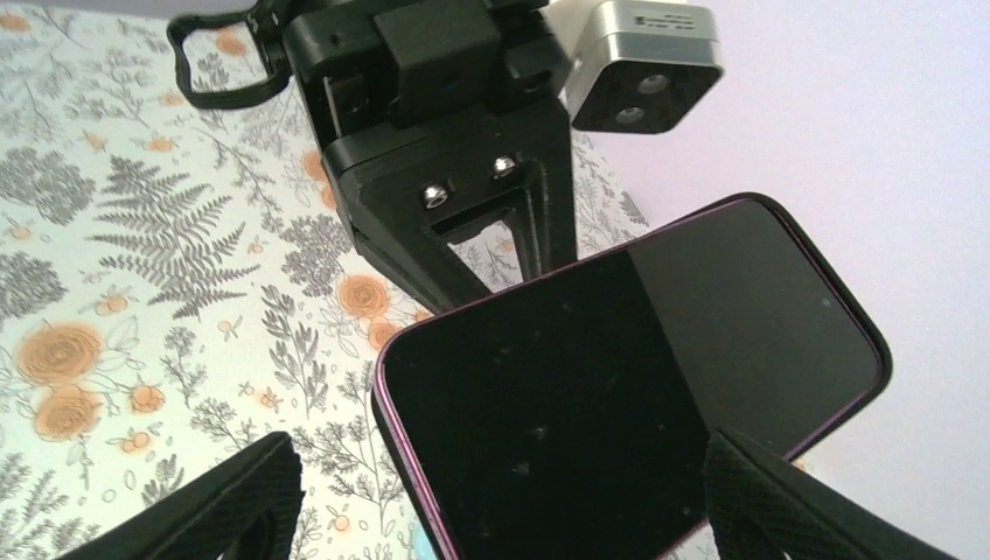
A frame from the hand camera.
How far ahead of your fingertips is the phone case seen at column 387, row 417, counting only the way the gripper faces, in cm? About 1.1 cm.
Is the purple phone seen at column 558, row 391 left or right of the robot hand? It's right for the purple phone seen at column 558, row 391.
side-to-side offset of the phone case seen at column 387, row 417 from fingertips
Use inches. Something like 1.0 in to the left.
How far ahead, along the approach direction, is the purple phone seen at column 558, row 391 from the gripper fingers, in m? 0.024 m in the pointing direction.
